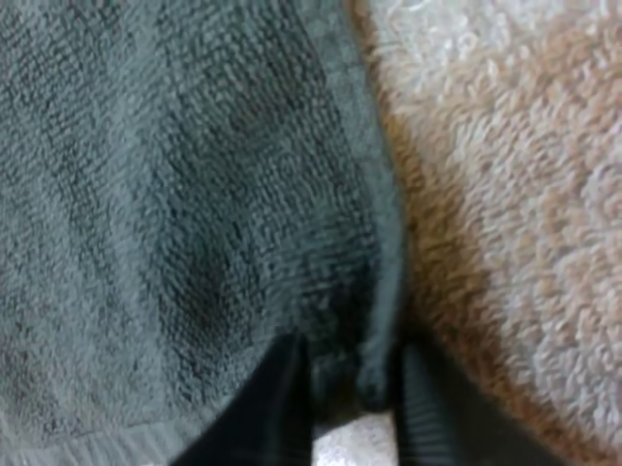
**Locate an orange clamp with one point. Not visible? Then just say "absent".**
absent

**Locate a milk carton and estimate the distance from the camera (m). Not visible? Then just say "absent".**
absent

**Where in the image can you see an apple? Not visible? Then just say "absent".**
absent

